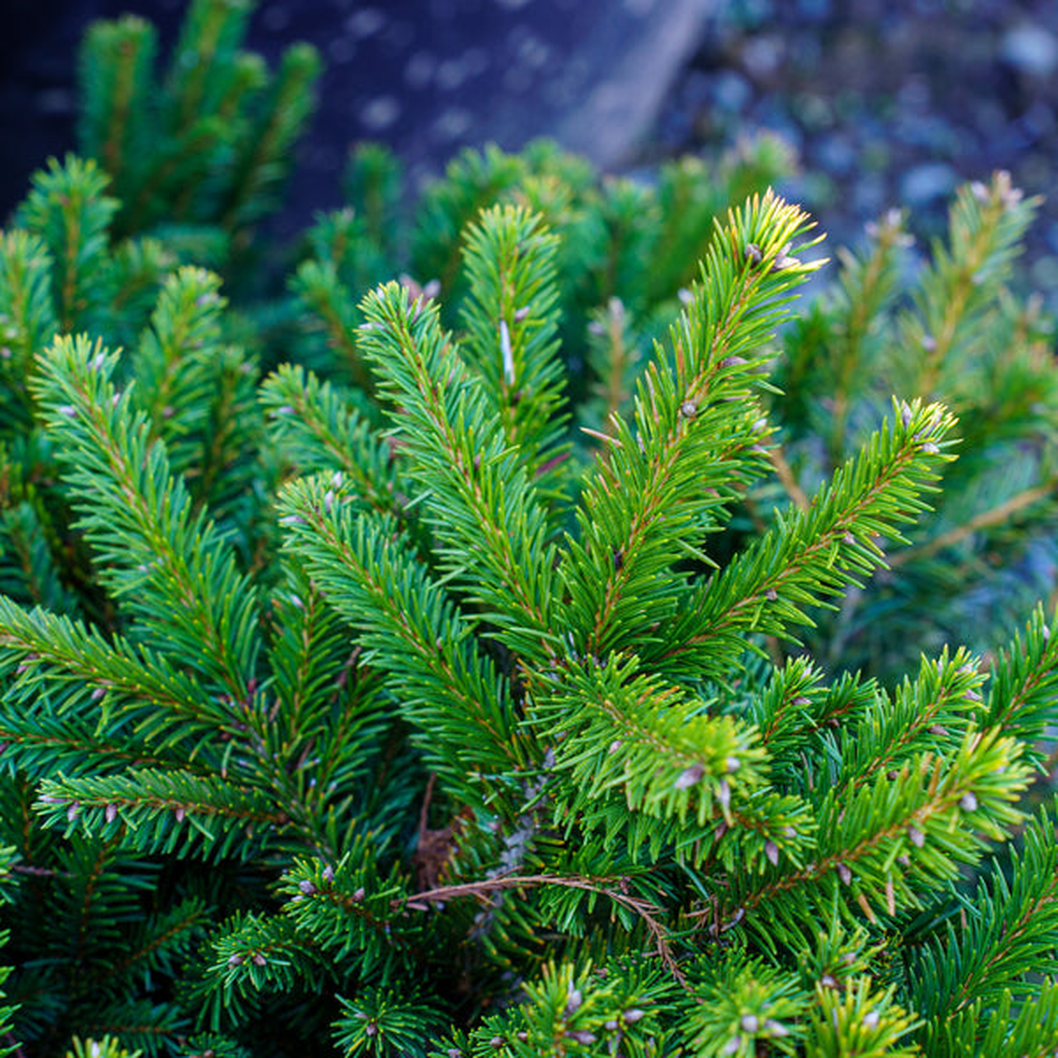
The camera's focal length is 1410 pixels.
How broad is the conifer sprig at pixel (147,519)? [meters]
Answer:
~0.021 meters
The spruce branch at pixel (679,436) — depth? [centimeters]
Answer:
~25.2 centimeters
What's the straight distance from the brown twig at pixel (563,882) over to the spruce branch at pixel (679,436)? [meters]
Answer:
~0.085 meters
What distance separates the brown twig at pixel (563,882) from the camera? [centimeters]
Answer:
~26.1 centimeters
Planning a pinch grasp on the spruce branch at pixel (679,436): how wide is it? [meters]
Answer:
~0.025 meters
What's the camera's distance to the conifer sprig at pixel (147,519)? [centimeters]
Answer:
~28.2 centimeters
